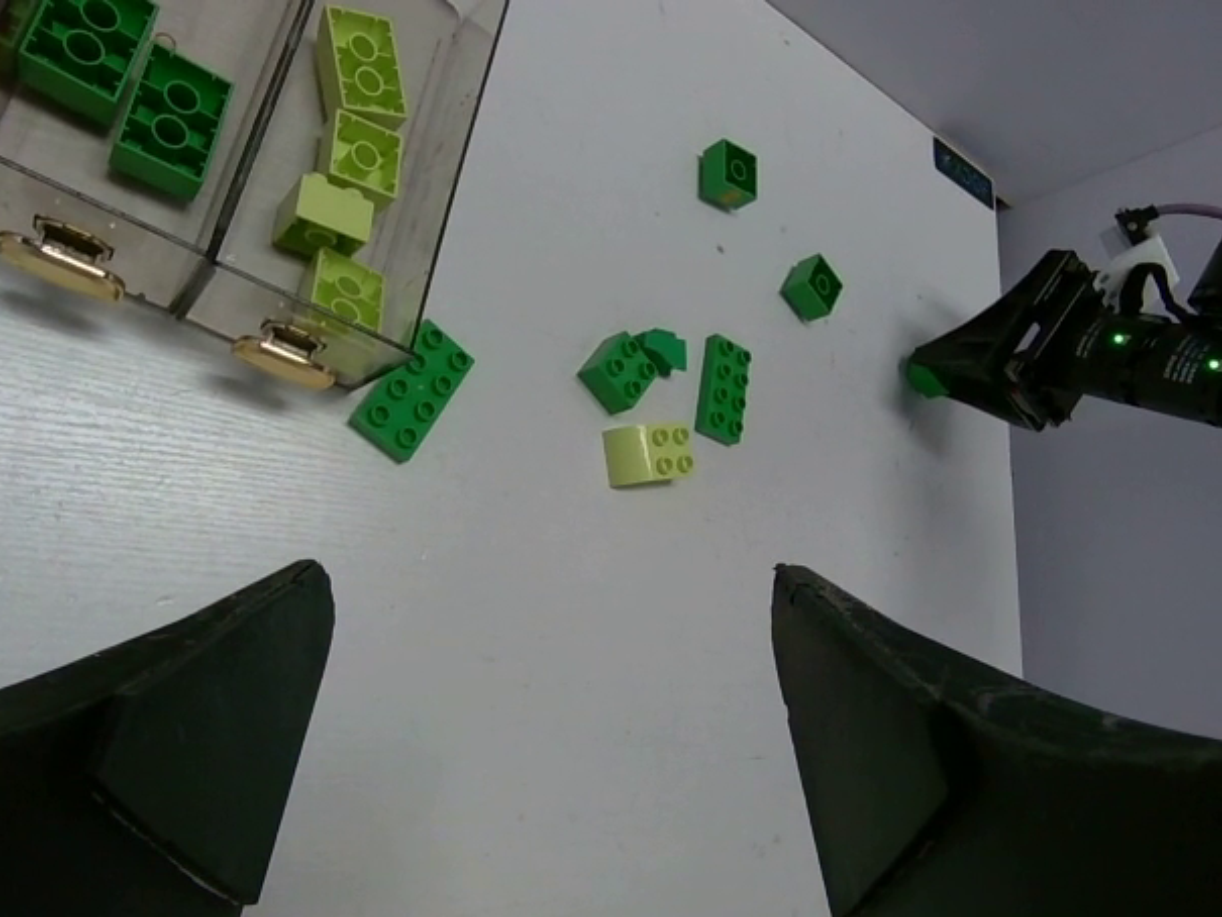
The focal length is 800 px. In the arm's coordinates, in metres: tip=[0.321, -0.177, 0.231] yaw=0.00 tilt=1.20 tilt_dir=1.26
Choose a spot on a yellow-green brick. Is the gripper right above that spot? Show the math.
Yellow-green brick: pixel (643, 453)
Where the gripper would land: (226, 620)
Offset right in the image: about 0.201 m
Offset up in the image: about 0.098 m
Image right, in the arm's axes = (cos(yaw), sin(yaw)) = (cos(0.00), sin(0.00)) = (1.000, 0.000)
Image up, in the arm's axes = (-sin(yaw), cos(yaw)) = (0.000, 1.000)
Move = offset right * image right + offset up * image up = 0.201 * (1.000, 0.000) + 0.098 * (0.000, 1.000) = (0.201, 0.098) m
Target = tip + move = (0.321, -0.177) + (0.201, 0.098) = (0.522, -0.079) m
Distance to move = sqrt(0.201^2 + 0.098^2) = 0.224 m
Lined up (within 0.02 m)? 0.224 >= 0.02, so no
